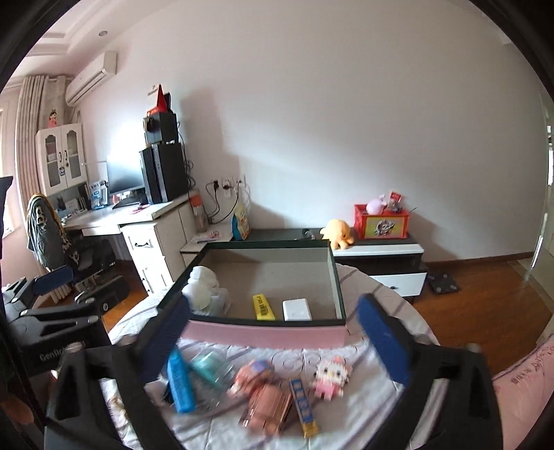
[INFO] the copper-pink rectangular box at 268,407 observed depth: 15.9 cm
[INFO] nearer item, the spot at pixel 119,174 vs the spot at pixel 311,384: The spot at pixel 311,384
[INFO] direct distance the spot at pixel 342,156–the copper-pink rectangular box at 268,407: 132.3 cm
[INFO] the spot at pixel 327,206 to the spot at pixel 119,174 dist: 160.0 cm
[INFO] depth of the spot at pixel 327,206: 135.5 cm
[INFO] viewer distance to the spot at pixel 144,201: 127.0 cm
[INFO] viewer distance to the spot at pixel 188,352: 26.2 cm
